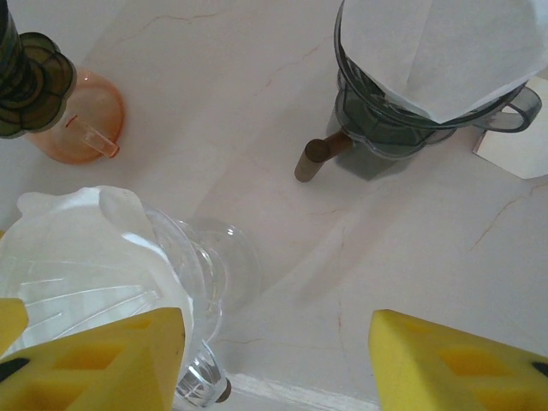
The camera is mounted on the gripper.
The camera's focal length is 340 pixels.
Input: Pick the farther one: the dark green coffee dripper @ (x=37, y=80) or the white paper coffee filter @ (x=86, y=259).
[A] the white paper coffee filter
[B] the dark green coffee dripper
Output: B
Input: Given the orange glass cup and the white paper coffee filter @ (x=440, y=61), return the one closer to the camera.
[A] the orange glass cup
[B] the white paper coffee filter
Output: B
